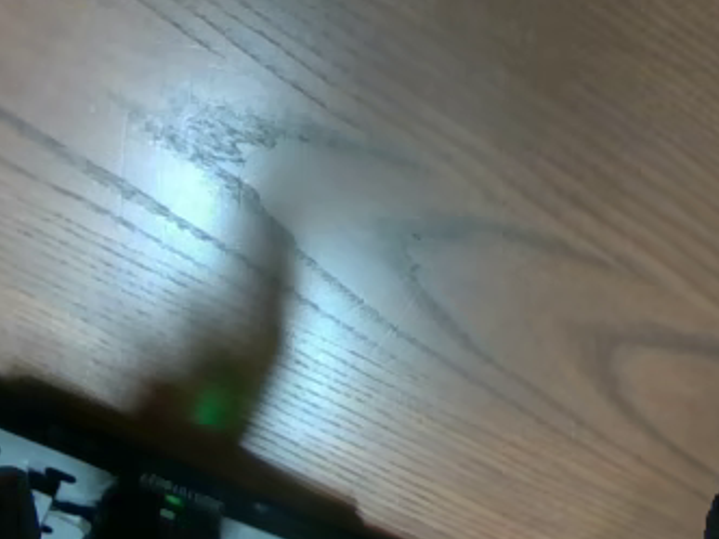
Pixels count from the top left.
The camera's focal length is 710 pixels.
The camera is separated from the point at (282, 230) by 0.32m.
Measured point to point, the point at (55, 267) and the point at (219, 371) are 0.09m apart.
Measured in 3D, the distance from the point at (282, 230) to the point at (263, 141) is 0.04m.
From where the picture was taken, the point at (548, 109) is about 0.29m away.
The camera sees the point at (182, 317) at a depth of 0.34m.
In the real scene, the point at (144, 9) and the point at (182, 317) are separated by 0.14m, point to point.
